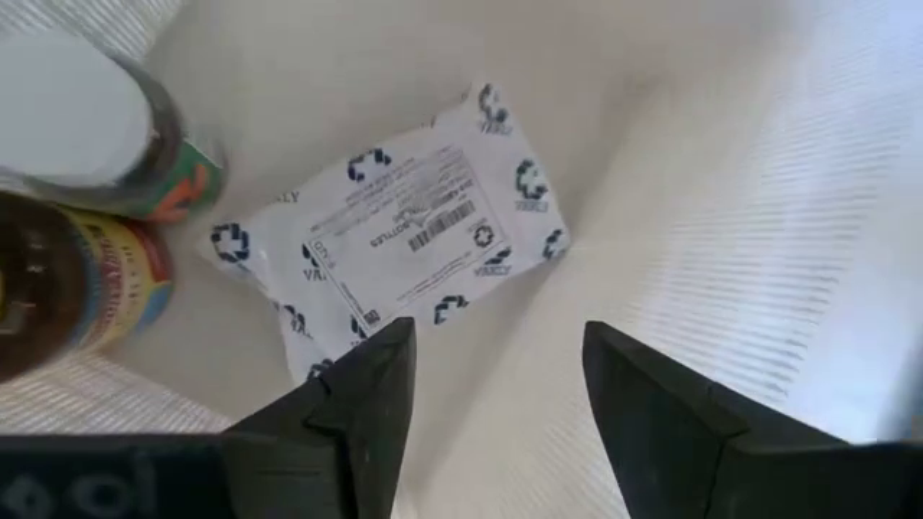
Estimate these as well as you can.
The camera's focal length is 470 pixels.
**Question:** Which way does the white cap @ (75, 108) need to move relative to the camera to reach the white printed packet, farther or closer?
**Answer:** Farther.

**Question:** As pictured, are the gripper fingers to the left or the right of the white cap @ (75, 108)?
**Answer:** Right.

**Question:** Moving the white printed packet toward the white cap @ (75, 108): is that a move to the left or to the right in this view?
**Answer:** Left.

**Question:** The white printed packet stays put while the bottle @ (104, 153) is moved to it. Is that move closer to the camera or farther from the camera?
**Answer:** Farther.

